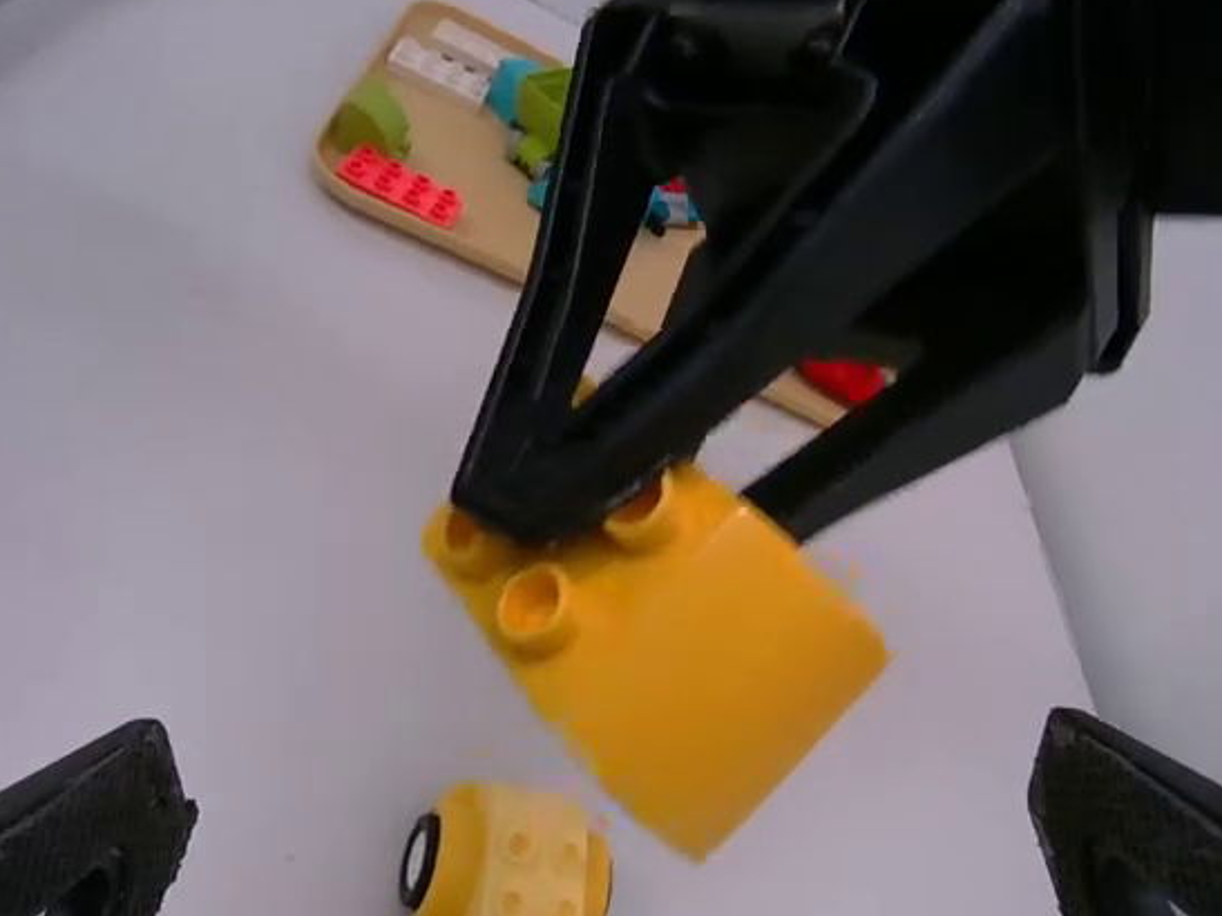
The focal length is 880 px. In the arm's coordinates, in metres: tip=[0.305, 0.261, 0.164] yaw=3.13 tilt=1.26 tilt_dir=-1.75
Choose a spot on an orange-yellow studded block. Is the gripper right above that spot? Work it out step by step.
Orange-yellow studded block: pixel (675, 637)
Where the gripper would land: (607, 767)
Gap right in the picture: about 0.000 m
Gap up in the picture: about 0.008 m
Picture right, in the arm's axes = (cos(yaw), sin(yaw)) = (cos(3.13), sin(3.13)) = (-1.000, 0.012)
Picture up, in the arm's axes = (-sin(yaw), cos(yaw)) = (-0.012, -1.000)
Move = gap right * picture right + gap up * picture up = 0.000 * (-1.000, 0.012) + 0.008 * (-0.012, -1.000) = (0.000, -0.008) m
New position = tip + move = (0.305, 0.261) + (0.000, -0.008) = (0.305, 0.253) m
Length of the move = sqrt(0.000^2 + (-0.008)^2) = 0.008 m
Lined up (within 0.02 m)? 0.008 < 0.02, so yes
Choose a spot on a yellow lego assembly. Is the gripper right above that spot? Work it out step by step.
Yellow lego assembly: pixel (506, 872)
Where the gripper would land: (607, 767)
Gap right in the picture: about 0.052 m, ignoring height (the point only appears left of the landing spot because of the viewpoint)
Gap up in the picture: about 0.044 m, ignoring height (the point only appears below the landing spot because of the viewpoint)
Picture right, in the arm's axes = (cos(yaw), sin(yaw)) = (cos(3.13), sin(3.13)) = (-1.000, 0.012)
Picture up, in the arm's axes = (-sin(yaw), cos(yaw)) = (-0.012, -1.000)
Move = gap right * picture right + gap up * picture up = 0.052 * (-1.000, 0.012) + 0.044 * (-0.012, -1.000) = (-0.053, -0.043) m
New position = tip + move = (0.305, 0.261) + (-0.053, -0.043) = (0.252, 0.218) m
Length of the move = sqrt((-0.053)^2 + (-0.043)^2) = 0.068 m
Lined up (within 0.02 m)? 0.068 >= 0.02, so no
